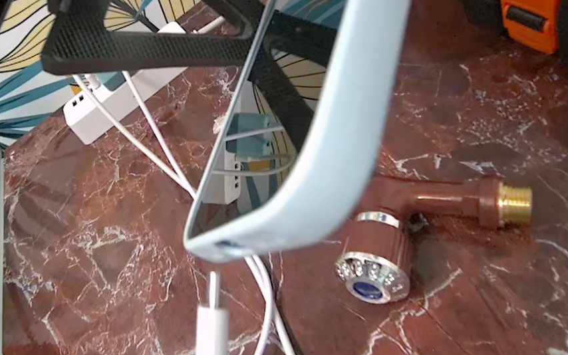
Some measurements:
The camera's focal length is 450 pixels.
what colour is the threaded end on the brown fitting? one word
Gold
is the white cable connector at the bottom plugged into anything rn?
No, its metal tip is exposed and not plugged in.
Find the distance between point (549, 57) and the camera. Report lengths in cm. Roughly is fine.
Around 32 cm.
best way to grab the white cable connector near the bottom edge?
By its plastic body, not the metal tip.
is point (476, 80) closer than 80 cm to the camera
(Y/N)
Y.
How far into the scene is point (91, 270), counting from the camera in cm? Roughly is fine.
Around 36 cm.
Would you say point (470, 79) is behind the brown tap fitting at (436, 207), depth-wise, from the camera's view? (Y/N)
Y.
